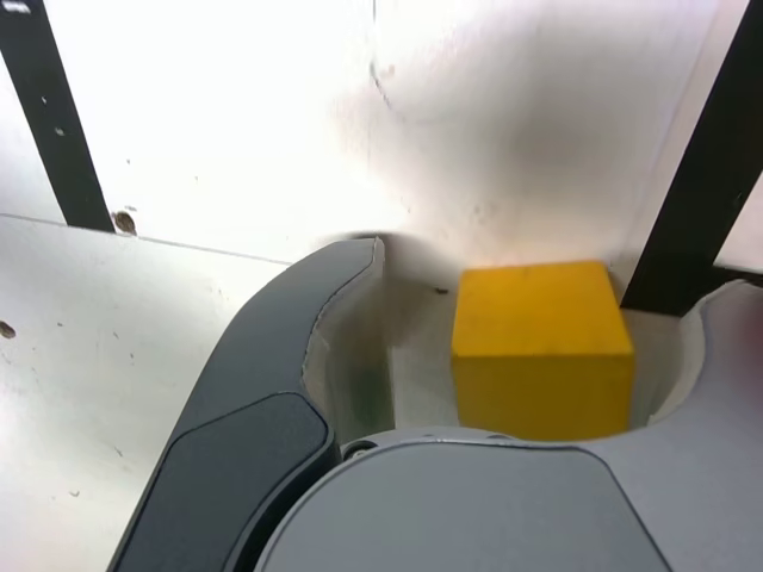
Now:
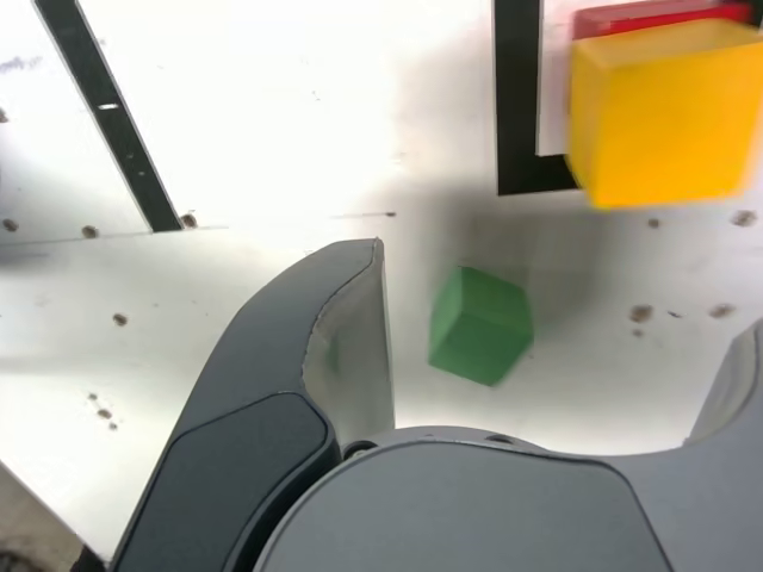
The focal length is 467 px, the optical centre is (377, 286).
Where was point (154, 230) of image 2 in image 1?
[71, 223]
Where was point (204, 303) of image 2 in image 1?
[129, 339]
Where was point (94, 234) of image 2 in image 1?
out of view
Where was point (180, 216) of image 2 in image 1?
[112, 212]
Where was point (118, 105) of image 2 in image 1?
[32, 10]
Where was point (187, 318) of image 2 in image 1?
[102, 352]
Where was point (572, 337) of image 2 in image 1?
hidden
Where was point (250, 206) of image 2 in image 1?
[222, 224]
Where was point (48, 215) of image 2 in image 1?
out of view
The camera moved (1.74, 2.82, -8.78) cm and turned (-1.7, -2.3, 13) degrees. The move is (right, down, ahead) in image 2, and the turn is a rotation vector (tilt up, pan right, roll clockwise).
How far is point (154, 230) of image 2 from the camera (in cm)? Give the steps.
In image 1: (71, 223)
Lens distortion: small
With the camera's turn undone = (71, 223) rotated by (1.7, 2.3, -13) degrees = (89, 278)
Disparity in x = 89 - 154 = -65 px
Pixels from centre = 89 - 377 = -288 px
Depth = (focal length · move right - pixels from centre · move ahead) / disparity = (467 · 1.74 - (-288) · (-8.78)) / (-65) = (812.58 - 2528.64) / (-65) = -1716.06 / (-65) = 26.4 cm
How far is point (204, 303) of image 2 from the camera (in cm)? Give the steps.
In image 1: (129, 339)
Lens distortion: small
With the camera's turn undone = (129, 339) rotated by (1.7, 2.3, -13) degrees = (170, 375)
Disparity in y = 375 - 303 = 72 px
Pixels from centre = 375 - 286 = 89 px
Depth = (focal length · move down - pixels from centre · move ahead) / disparity = (467 · 2.82 - 89 · (-8.78)) / 72 = (1316.94 - (-781.42)) / 72 = 2098.36 / 72 = 29.1 cm
